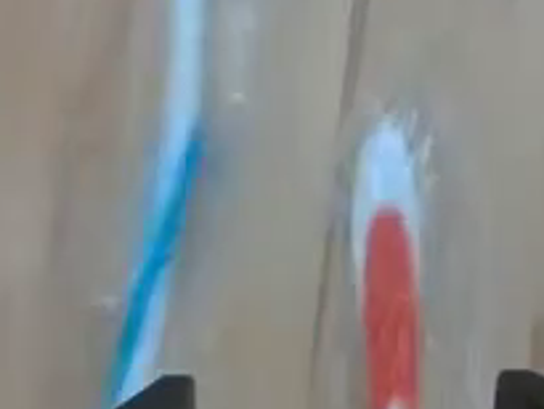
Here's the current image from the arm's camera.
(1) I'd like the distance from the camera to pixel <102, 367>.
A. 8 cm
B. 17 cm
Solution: B
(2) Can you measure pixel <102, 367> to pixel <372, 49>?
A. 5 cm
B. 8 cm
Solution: B
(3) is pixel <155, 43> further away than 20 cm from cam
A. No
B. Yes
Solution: A
